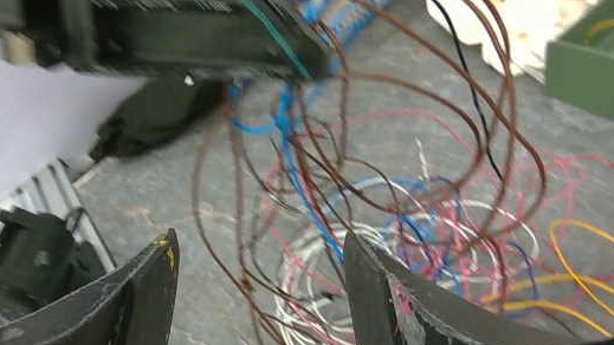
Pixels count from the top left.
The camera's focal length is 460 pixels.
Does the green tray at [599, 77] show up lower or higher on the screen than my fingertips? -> Higher
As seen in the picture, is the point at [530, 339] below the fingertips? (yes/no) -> Yes
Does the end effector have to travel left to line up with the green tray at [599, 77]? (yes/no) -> No
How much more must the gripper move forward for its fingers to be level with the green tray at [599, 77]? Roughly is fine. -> 24 cm
